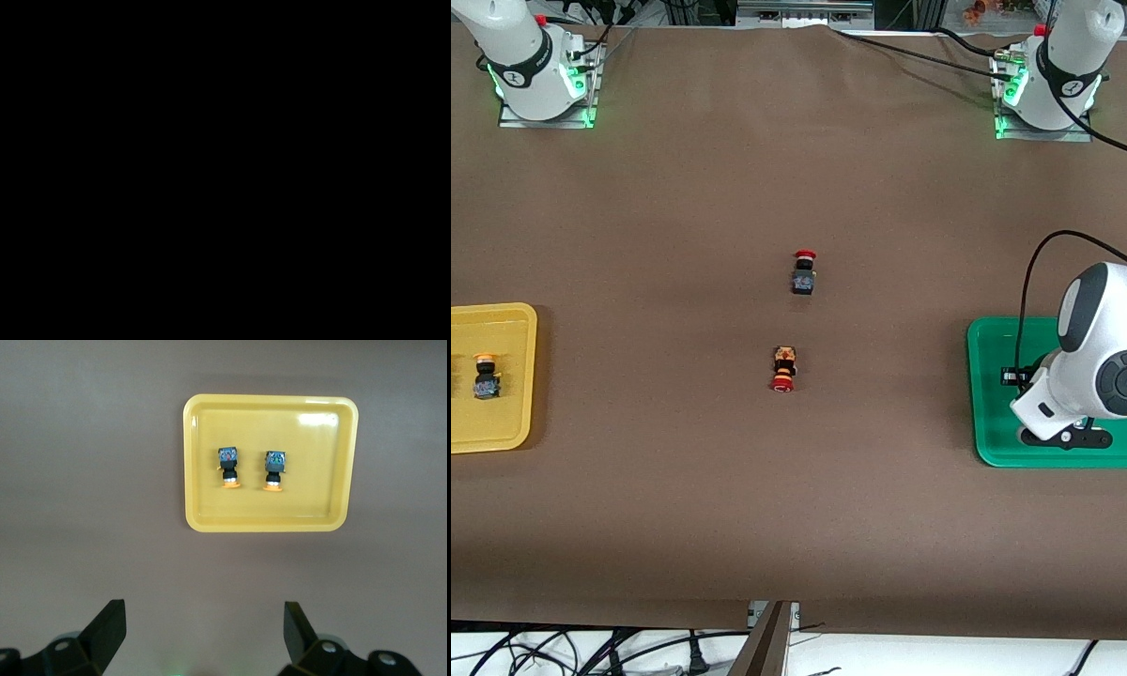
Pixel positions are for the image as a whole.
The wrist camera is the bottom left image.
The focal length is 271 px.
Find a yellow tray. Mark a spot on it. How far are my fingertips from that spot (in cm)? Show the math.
Where the fingertips would meet: at (207, 607), depth: about 16.4 cm
Yellow tray: at (314, 480), depth: about 56.8 cm
Ahead = object depth - fingertip depth = 56.8 - 16.4 = 40.4 cm
Right of the fingertips: about 19.9 cm
Down from the fingertips: about -12.0 cm
Total distance = sqrt(ahead^2 + right^2 + down^2) = sqrt(40.4^2 + 19.9^2 + (-12.0)^2) = 46.6 cm
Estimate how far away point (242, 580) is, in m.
0.610
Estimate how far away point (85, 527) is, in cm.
56.6
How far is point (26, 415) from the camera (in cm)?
51.0
